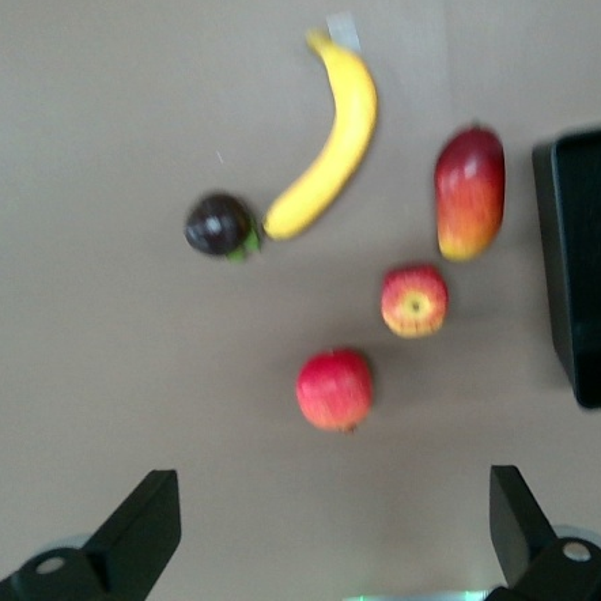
<question>Against the banana, is the apple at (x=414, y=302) positioned right or left in this shot?
A. right
B. left</question>
<answer>A</answer>
<question>Is the small red fruit at (x=335, y=382) narrow enough to fit between fingers with a 4cm opening?
A. Yes
B. No</question>
<answer>B</answer>
<question>Up or down in the image: which way must the banana move to reach the apple?
A. up
B. down</question>
<answer>B</answer>
